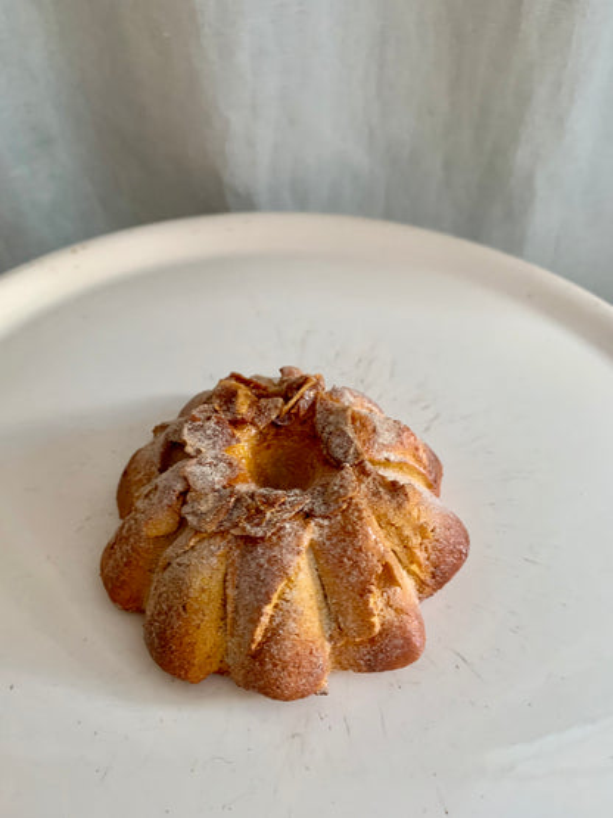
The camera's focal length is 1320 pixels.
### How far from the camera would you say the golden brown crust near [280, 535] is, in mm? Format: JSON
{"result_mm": 323}

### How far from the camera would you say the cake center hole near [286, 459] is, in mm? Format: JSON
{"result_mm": 352}

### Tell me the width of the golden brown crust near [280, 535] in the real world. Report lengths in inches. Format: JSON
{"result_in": 4}

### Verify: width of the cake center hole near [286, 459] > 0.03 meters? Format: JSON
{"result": false}

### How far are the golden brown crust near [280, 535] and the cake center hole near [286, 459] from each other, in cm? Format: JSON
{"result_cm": 3}

